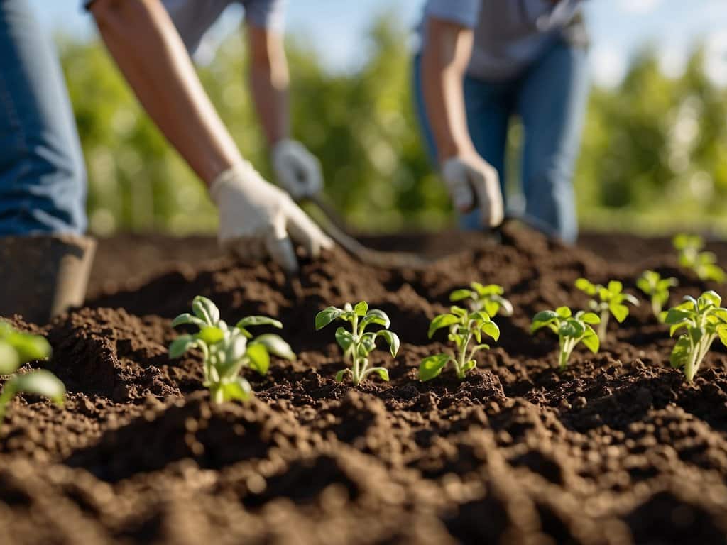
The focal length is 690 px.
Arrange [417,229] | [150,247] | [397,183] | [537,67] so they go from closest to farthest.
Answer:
[537,67], [150,247], [417,229], [397,183]

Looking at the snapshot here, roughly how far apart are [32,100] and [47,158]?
203 mm

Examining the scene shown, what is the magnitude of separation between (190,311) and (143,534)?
158 centimetres

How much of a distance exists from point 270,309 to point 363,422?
1089mm

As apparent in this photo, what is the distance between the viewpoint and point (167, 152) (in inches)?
654

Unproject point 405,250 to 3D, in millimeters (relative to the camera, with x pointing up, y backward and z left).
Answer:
(239, -7669, -455)

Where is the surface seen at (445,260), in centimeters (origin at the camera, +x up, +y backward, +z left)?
(6, -341, -40)

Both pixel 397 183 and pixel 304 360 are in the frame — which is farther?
pixel 397 183

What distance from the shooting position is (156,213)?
68.6 ft

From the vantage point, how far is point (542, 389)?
1894 millimetres

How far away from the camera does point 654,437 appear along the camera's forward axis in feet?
4.84

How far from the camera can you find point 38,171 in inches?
92.8

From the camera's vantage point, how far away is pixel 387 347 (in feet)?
7.79

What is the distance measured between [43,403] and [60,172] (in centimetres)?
111

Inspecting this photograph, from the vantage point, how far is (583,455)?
1395mm

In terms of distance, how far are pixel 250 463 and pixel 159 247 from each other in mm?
7214

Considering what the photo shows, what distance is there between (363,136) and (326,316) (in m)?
19.1

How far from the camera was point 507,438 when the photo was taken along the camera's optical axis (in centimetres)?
142

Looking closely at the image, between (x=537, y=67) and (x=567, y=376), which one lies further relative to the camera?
(x=537, y=67)

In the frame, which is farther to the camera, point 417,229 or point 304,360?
point 417,229

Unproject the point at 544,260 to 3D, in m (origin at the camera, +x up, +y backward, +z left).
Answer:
(0.06, -3.42, -0.88)

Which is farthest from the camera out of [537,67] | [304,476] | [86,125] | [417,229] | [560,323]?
[86,125]

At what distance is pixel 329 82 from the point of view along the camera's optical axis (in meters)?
21.8
